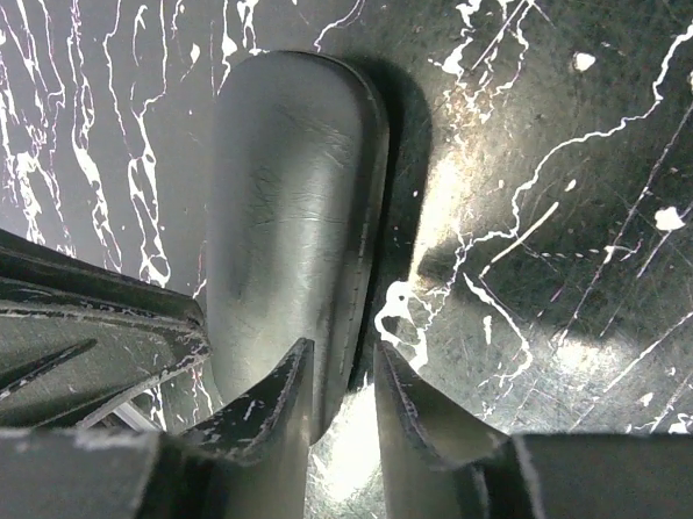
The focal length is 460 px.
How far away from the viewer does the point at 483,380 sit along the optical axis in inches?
6.73

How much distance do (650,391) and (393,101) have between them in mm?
124

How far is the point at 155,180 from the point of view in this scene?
0.797 feet

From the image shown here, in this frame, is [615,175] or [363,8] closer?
[615,175]

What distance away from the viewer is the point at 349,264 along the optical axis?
15.7 centimetres

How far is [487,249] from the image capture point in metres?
0.153

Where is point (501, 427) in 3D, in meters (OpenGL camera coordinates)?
(0.060, -0.065, -0.174)

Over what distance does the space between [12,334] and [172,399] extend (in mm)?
212

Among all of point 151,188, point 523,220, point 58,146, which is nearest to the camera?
point 523,220

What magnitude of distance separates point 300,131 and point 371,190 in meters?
0.029

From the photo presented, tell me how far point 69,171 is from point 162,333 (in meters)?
0.205

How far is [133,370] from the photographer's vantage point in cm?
14.3

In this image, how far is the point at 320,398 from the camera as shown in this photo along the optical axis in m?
0.178

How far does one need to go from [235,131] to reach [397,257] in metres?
0.074

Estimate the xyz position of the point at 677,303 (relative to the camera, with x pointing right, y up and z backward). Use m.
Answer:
(0.094, -0.012, -0.127)

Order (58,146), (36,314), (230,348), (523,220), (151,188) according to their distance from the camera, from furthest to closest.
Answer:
1. (58,146)
2. (151,188)
3. (230,348)
4. (523,220)
5. (36,314)

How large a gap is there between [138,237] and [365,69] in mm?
181

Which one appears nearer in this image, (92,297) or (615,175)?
(615,175)

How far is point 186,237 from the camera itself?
244 mm

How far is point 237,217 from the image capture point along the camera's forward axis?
0.168 m

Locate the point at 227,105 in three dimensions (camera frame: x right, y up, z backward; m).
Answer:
(-0.042, 0.054, -0.159)

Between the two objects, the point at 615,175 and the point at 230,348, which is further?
the point at 230,348

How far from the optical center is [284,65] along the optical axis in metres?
0.143
